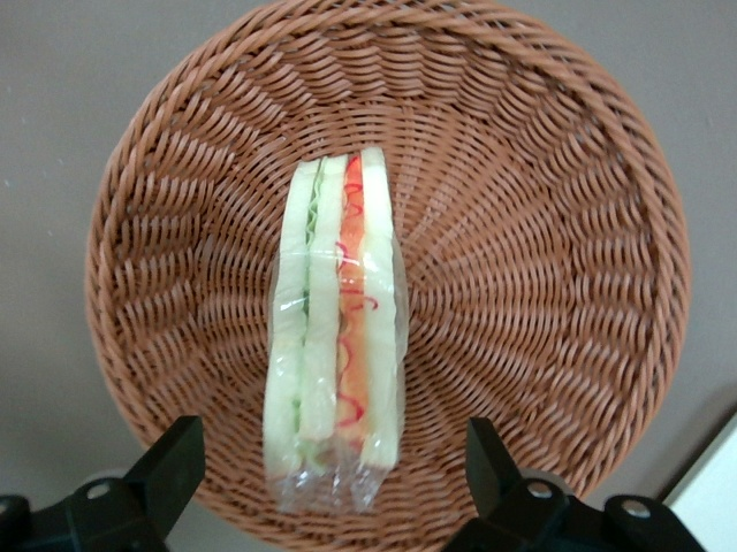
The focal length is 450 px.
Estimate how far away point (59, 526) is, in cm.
9.8
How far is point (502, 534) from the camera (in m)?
0.08
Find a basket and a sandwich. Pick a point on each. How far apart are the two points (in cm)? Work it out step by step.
Basket: pixel (553, 265), depth ≈ 25.0 cm
Sandwich: pixel (334, 334), depth ≈ 16.8 cm
Offset in the image plane ≈ 12.0 cm
Depth offset = 25.0 − 16.8 = 8.2 cm
Straight-line distance = √(offset in the image plane² + depth offset²) = √(12.0² + 8.2²) = 14.5 cm
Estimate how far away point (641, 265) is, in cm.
21.4
